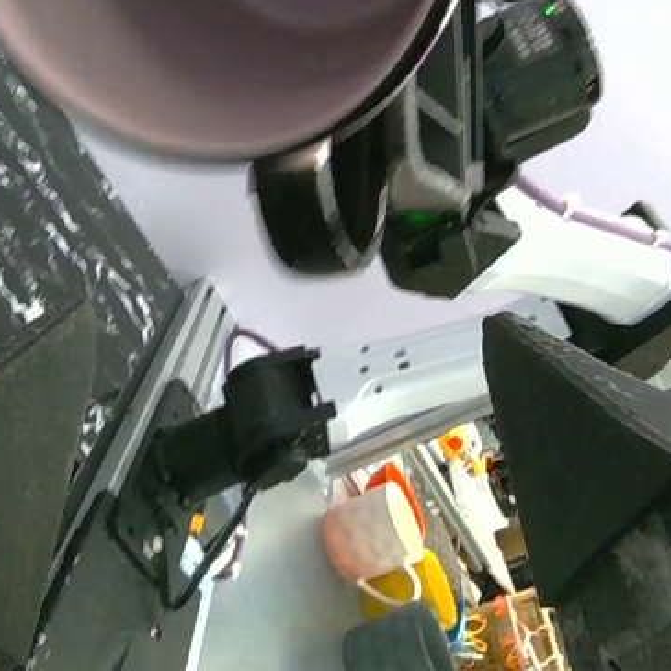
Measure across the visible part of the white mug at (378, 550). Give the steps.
True span ~ 10.1 cm
Edge pixels: (336, 567), (419, 534)
Span in the image = sqrt((419 - 336)**2 + (567 - 534)**2) = 89 px
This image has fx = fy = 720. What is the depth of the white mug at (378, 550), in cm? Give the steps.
Depth = focal length * true span / span in the image = 720 * 10.1 / 89 = 81.7 cm
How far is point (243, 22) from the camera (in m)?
0.17
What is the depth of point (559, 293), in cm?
45.7
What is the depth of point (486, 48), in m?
0.31
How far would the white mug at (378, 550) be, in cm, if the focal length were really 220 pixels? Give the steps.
Depth = focal length * true span / span in the image = 220 * 10.1 / 89 = 25.0 cm
